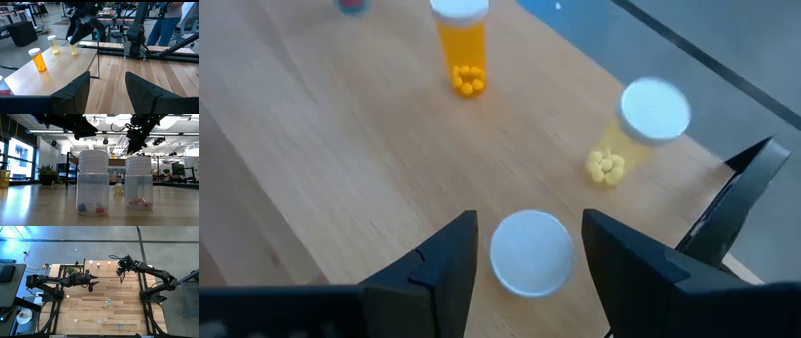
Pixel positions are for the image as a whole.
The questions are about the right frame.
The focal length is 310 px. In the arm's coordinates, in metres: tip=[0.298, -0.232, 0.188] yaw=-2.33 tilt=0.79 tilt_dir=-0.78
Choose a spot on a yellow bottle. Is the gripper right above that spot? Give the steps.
Yellow bottle: pixel (639, 127)
Going straight down, the gripper lands at: (535, 221)
Gap right in the picture ≈ 0.038 m
Gap up in the picture ≈ 0.032 m
Picture right, in the arm's axes = (cos(yaw), sin(yaw)) = (cos(-2.33), sin(-2.33)) = (-0.688, -0.725)
Picture up, in the arm's axes = (-sin(yaw), cos(yaw)) = (0.725, -0.688)
Move = gap right * picture right + gap up * picture up = 0.038 * (-0.688, -0.725) + 0.032 * (0.725, -0.688) = (-0.003, -0.050) m
Goal = tip + move = (0.298, -0.232) + (-0.003, -0.050) = (0.295, -0.282) m
Length of the move = sqrt((-0.003)^2 + (-0.050)^2) = 0.050 m
Lined up (within 0.02 m)? 0.050 >= 0.02, so no
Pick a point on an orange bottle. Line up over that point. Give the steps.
Orange bottle: pixel (459, 47)
Going straight down, the gripper lands at: (535, 221)
Gap right in the picture ≈ -0.033 m
Gap up in the picture ≈ 0.089 m
Picture right, in the arm's axes = (cos(yaw), sin(yaw)) = (cos(-2.33), sin(-2.33)) = (-0.688, -0.725)
Picture up, in the arm's axes = (-sin(yaw), cos(yaw)) = (0.725, -0.688)
Move = gap right * picture right + gap up * picture up = -0.033 * (-0.688, -0.725) + 0.089 * (0.725, -0.688) = (0.087, -0.037) m
Goal = tip + move = (0.298, -0.232) + (0.087, -0.037) = (0.385, -0.269) m
Length of the move = sqrt(0.087^2 + (-0.037)^2) = 0.095 m
Lined up already (within 0.02 m)? 0.095 >= 0.02, so no
